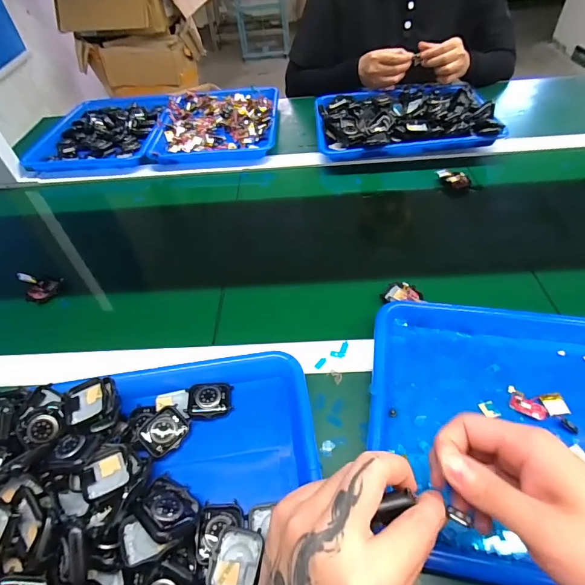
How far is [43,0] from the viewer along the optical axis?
62.40 inches

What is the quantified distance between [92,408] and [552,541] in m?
0.37

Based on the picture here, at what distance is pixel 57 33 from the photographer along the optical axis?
5.477 feet

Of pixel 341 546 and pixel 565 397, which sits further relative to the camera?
pixel 565 397

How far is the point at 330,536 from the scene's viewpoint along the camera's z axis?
0.18 m

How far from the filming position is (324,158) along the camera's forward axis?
0.69 meters

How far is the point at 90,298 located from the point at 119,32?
4.225 feet

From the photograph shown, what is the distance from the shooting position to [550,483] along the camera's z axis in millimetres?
201

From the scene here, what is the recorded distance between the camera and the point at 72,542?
0.867 ft

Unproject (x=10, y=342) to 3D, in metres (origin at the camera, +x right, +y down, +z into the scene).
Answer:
(-0.571, 0.102, 0.769)

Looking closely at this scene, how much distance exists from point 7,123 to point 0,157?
1071 millimetres

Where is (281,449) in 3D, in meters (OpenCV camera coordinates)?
(-0.011, 0.149, 0.360)

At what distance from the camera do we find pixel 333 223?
1.53 meters

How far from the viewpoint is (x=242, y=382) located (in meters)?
0.41

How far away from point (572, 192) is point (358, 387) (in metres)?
1.44

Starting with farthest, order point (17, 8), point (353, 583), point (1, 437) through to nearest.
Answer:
point (17, 8), point (1, 437), point (353, 583)

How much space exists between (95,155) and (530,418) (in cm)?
83.4

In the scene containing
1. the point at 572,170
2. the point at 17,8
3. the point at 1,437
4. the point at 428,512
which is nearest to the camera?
the point at 428,512

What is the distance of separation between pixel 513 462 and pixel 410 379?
0.17 meters

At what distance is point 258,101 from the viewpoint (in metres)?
0.81

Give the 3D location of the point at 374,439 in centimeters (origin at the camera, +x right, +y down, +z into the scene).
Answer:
(7.4, 13.1, 33.9)

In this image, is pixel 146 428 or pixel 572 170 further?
pixel 572 170

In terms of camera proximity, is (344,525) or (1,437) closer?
(344,525)
